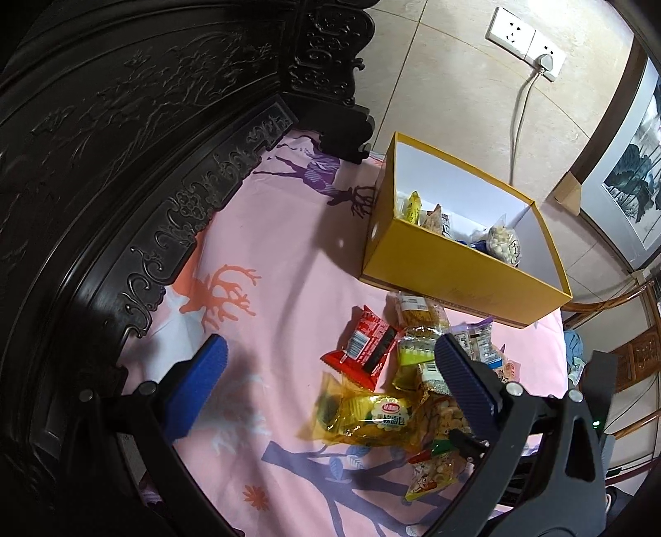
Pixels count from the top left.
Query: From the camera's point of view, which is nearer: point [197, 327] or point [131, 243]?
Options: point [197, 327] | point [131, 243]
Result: point [131, 243]
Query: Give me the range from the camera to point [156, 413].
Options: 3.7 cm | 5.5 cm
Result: 5.5 cm
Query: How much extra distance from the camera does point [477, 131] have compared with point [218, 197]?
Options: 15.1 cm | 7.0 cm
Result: 15.1 cm
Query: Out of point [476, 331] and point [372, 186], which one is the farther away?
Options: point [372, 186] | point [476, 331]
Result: point [372, 186]
